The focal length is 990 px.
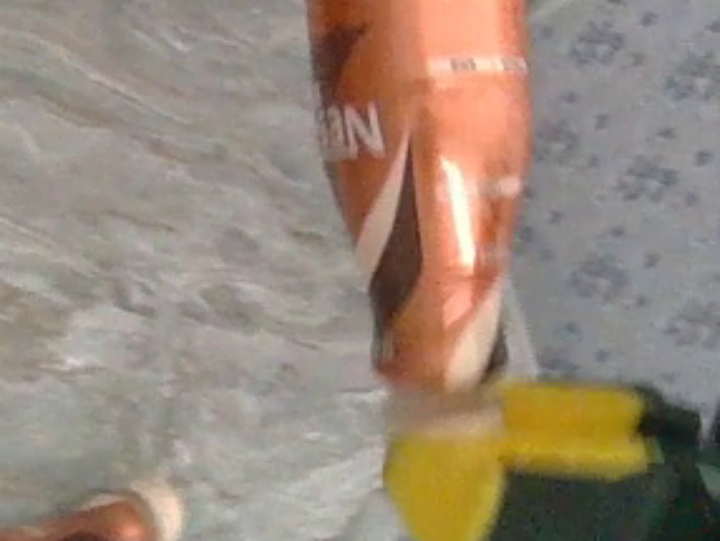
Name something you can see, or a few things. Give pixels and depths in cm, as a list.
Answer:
- held bottle (419, 139): 23.9 cm

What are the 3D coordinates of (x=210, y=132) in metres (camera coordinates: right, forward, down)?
(-0.088, 0.574, -0.082)

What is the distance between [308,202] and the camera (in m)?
0.619

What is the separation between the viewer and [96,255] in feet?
1.615

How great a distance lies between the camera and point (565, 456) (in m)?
0.239

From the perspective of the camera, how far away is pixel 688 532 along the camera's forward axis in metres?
0.230

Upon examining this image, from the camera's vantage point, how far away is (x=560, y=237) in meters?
0.817

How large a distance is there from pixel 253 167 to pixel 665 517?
0.403 meters

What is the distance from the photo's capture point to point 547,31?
813mm

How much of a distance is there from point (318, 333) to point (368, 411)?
57mm

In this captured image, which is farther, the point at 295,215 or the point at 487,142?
the point at 295,215

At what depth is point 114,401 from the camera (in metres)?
0.475

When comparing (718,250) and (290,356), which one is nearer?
(290,356)

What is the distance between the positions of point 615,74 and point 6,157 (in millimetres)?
493

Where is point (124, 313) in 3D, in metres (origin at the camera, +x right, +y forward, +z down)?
(-0.117, 0.494, 0.021)

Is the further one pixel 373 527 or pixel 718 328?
pixel 718 328

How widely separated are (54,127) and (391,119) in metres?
0.305

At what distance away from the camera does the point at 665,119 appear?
0.751 m
